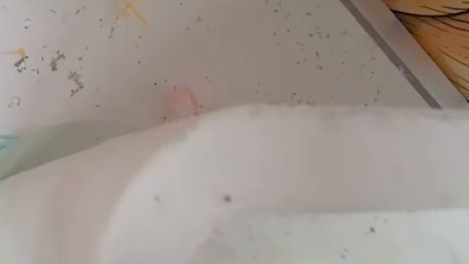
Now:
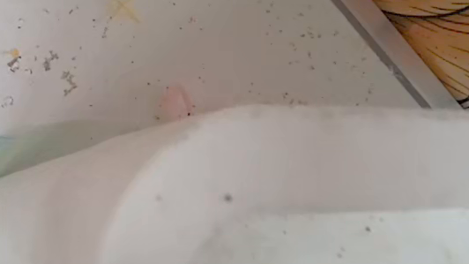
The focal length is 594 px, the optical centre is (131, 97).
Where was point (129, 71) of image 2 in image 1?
[135, 71]
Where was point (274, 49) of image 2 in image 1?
[282, 48]
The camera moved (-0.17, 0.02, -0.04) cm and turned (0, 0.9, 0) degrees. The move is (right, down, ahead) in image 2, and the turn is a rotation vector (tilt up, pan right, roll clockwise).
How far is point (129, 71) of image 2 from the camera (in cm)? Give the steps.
Same point in image 1: (135, 71)
Lens distortion: small
Without the rotation = (135, 71) rotated by (0, -0.9, 0) degrees = (126, 71)
Disparity in x = 126 − 129 = -3 px, too small to triangulate
Depth ≈ 37.4 cm
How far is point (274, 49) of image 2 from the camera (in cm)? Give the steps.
Same point in image 1: (282, 48)
Lens distortion: small
Without the rotation = (282, 48) rotated by (0, -0.9, 0) degrees = (272, 48)
Disparity in x = 272 − 274 = -2 px, too small to triangulate
Depth ≈ 40.7 cm
